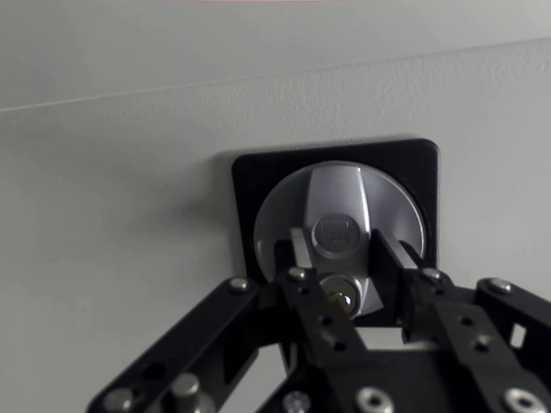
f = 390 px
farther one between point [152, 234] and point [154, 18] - point [154, 18]
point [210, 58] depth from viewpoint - 0.56m
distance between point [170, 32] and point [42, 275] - 0.48m
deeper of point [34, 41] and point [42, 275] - point [34, 41]
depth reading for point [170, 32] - 0.59m
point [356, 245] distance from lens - 0.17m
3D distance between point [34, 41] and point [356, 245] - 0.71m
